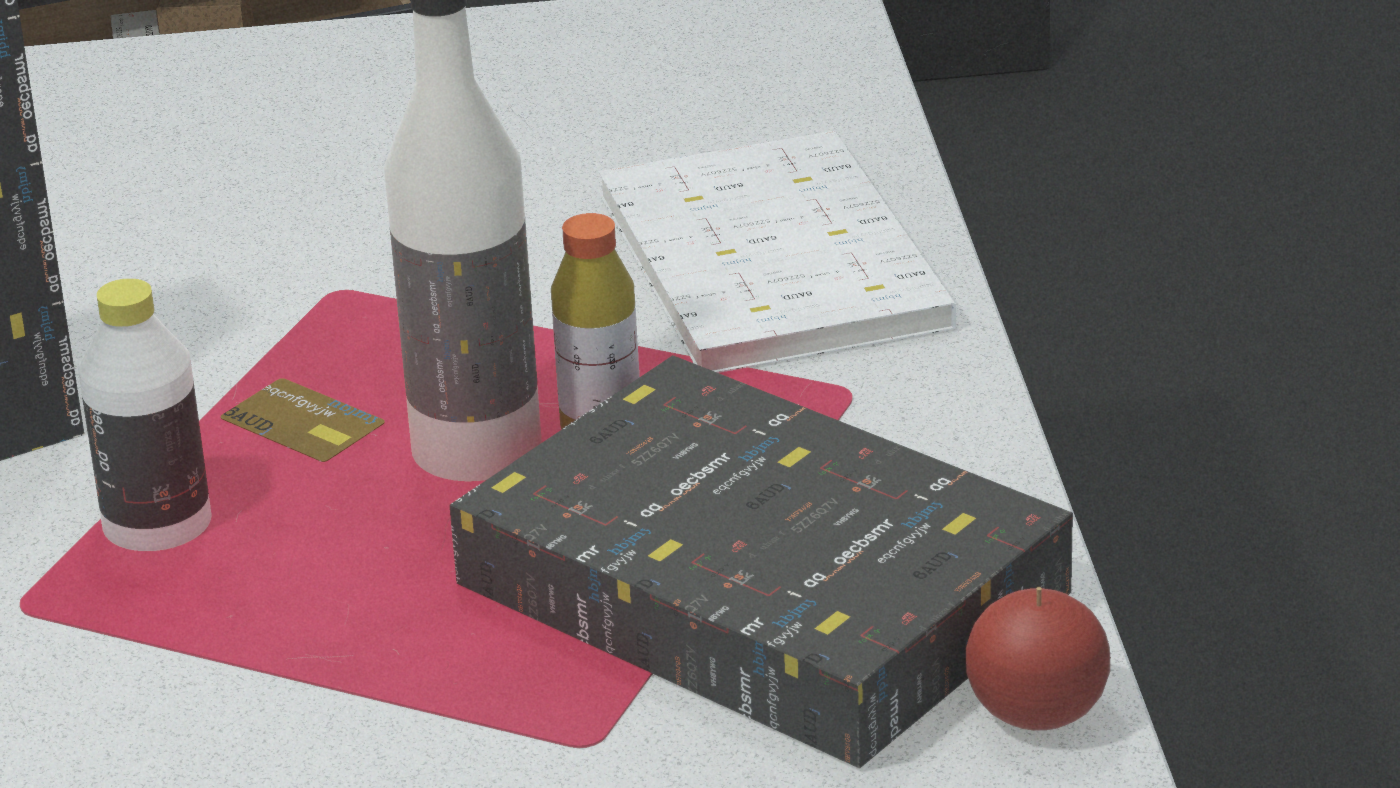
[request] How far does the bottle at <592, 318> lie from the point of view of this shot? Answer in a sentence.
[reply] The camera is separated from the bottle at <592, 318> by 2.03 m.
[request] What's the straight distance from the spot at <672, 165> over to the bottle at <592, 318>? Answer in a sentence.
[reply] The distance of the spot at <672, 165> from the bottle at <592, 318> is about 0.31 m.
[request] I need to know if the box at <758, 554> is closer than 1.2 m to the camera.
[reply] No
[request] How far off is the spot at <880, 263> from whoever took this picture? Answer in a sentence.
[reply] From the viewpoint of this photo, the spot at <880, 263> is 2.21 m away.
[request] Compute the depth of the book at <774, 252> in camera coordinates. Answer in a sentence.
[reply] Measured from the camera, the book at <774, 252> is 2.22 m away.
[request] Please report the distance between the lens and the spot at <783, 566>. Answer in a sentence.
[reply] The z-distance from the camera to the spot at <783, 566> is 1.87 m.
